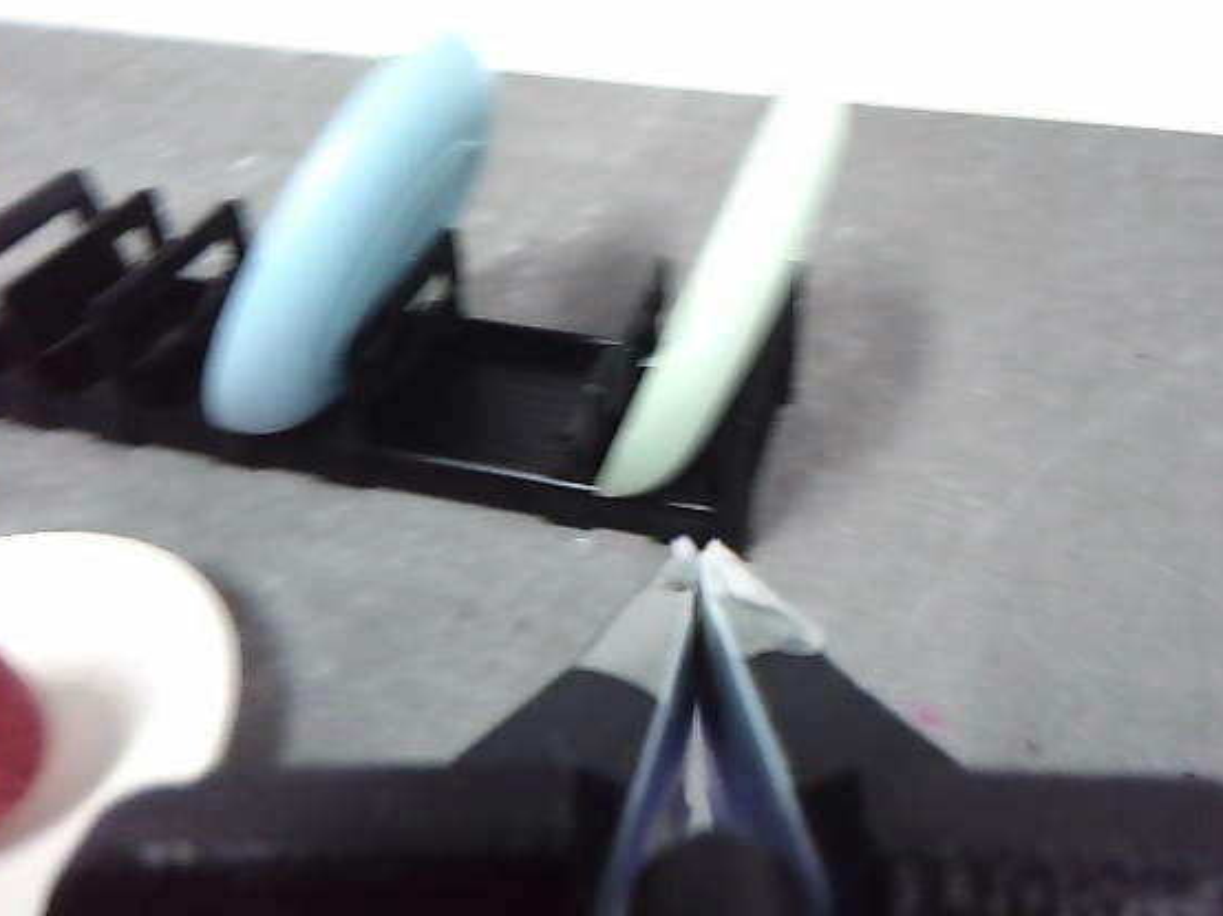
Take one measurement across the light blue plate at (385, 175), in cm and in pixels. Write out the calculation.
True span ≈ 18.2 cm
Edge pixels: (220, 425), (472, 52)
Span in pixels = √((472 - 220)² + (425 - 52)²) = 450 px
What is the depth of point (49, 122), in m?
0.764
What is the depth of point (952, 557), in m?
0.424
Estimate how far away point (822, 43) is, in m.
0.763
